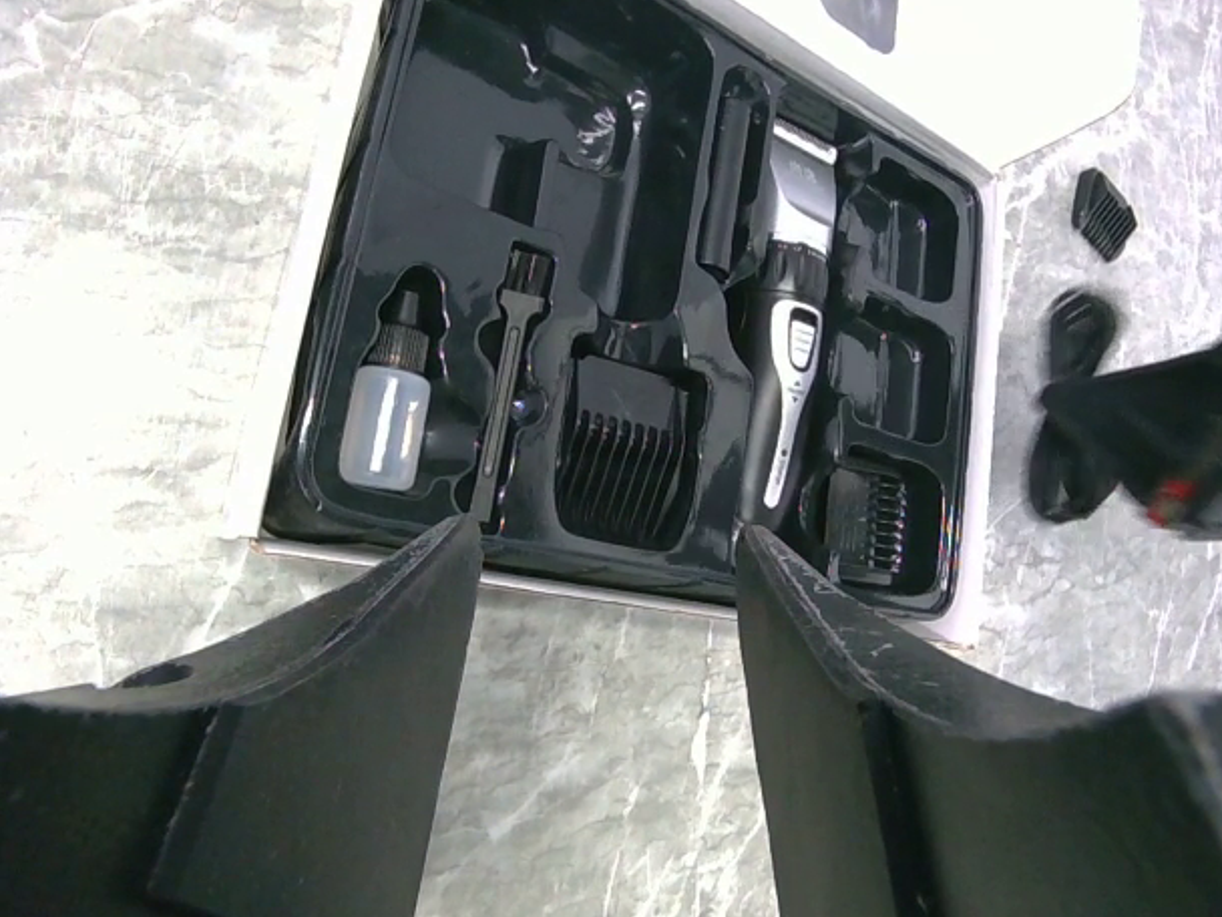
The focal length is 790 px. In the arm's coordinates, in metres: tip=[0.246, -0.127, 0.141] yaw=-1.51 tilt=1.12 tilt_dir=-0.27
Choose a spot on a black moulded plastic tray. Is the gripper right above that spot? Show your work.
Black moulded plastic tray: at (541, 113)
Where the gripper would land: (402, 543)
Gap right in the image ≈ 0.033 m
Gap up in the image ≈ 0.150 m
Image right, in the arm's axes = (cos(yaw), sin(yaw)) = (cos(-1.51), sin(-1.51)) = (0.061, -0.998)
Image up, in the arm's axes = (-sin(yaw), cos(yaw)) = (0.998, 0.061)
Move = gap right * image right + gap up * image up = 0.033 * (0.061, -0.998) + 0.150 * (0.998, 0.061) = (0.152, -0.024) m
New position = tip + move = (0.246, -0.127) + (0.152, -0.024) = (0.398, -0.151) m
Distance to move = sqrt(0.152^2 + (-0.024)^2) = 0.154 m
Lined up (within 0.02 m)? 0.154 >= 0.02, so no
